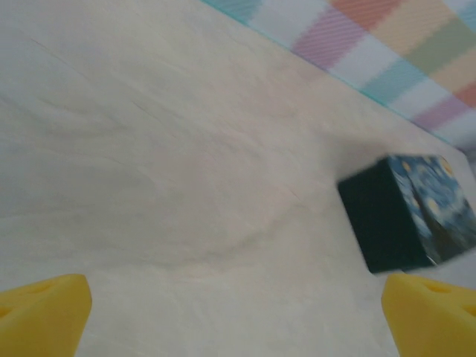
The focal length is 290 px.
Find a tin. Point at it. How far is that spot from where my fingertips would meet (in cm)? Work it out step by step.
Where the fingertips would meet: at (236, 289), depth ≈ 9.3 cm
Tin: at (410, 216), depth ≈ 30.4 cm
Ahead = object depth − fingertip depth = 30.4 − 9.3 = 21.1 cm
Right of the fingertips ≈ 18.4 cm
Down from the fingertips ≈ 0.3 cm
Distance = √(ahead² + right² + down²) = √(21.1² + 18.4² + 0.3²) = 28.0 cm
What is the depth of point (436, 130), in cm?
68.3
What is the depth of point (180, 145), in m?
0.28
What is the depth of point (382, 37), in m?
0.47
